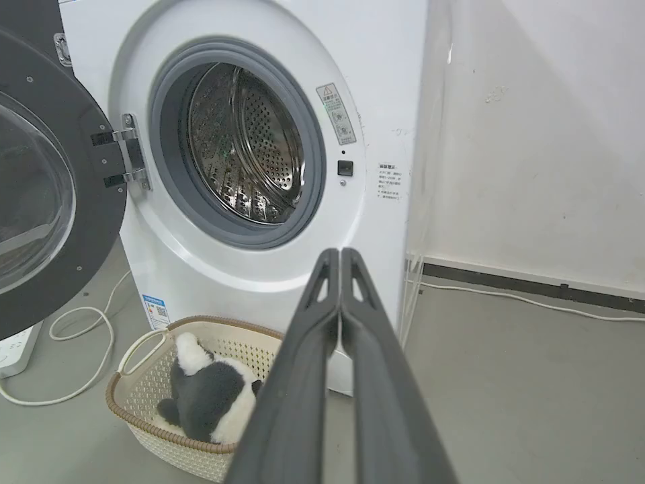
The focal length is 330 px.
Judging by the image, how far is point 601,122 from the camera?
2.374 feet

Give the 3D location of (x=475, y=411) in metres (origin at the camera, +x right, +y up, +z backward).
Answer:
(0.307, -0.340, -0.648)

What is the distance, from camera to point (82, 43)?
1.774 ft

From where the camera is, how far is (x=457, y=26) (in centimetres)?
74.7

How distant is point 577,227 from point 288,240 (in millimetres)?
784

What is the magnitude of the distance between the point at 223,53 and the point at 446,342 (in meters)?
0.77

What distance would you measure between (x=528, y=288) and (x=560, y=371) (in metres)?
0.29

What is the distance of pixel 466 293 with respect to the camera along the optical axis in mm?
993

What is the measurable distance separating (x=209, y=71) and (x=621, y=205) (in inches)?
38.96

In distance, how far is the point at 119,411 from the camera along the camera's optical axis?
1.640ft

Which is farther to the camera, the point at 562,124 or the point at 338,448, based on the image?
the point at 562,124

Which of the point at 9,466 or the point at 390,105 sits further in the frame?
the point at 9,466

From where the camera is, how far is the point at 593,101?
2.340 ft

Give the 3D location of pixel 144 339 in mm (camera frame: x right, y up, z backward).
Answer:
(-331, -182, -621)

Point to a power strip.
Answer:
(8, 349)

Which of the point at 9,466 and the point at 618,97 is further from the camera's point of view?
the point at 618,97

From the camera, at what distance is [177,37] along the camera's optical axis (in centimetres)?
48.7

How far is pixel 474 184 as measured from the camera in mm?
896
